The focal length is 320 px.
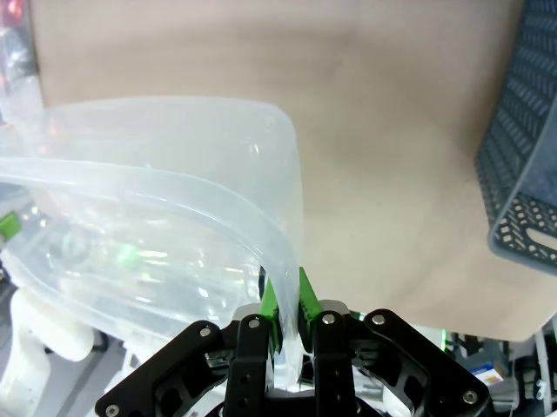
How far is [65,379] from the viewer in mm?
2068

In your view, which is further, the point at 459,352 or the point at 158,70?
the point at 459,352

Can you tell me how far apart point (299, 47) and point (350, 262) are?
0.984ft

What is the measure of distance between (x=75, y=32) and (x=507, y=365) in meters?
2.066

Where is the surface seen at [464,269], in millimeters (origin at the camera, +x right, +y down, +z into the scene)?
(266, 79, 393)

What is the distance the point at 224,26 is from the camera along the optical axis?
293mm

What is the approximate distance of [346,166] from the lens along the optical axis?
14.08 inches

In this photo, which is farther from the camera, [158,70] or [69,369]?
[69,369]

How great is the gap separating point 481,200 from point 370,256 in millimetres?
174

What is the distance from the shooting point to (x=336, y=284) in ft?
1.591

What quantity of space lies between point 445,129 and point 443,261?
0.634ft

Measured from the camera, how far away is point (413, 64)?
0.264m

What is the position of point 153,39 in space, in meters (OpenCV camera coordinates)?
(-0.153, -0.214, 0.321)

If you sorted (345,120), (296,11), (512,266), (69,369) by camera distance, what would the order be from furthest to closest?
(69,369)
(512,266)
(345,120)
(296,11)

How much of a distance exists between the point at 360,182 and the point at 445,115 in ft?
0.421

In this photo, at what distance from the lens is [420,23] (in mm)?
237

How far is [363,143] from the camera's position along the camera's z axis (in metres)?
0.334

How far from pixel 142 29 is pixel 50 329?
2.140 feet

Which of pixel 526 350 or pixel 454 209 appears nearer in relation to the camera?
pixel 454 209

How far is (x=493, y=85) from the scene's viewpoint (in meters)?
0.245

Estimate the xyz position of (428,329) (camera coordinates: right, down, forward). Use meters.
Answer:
(0.265, 0.204, 0.489)

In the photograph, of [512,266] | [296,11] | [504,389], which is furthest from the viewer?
[504,389]

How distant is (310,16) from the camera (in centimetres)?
26.5
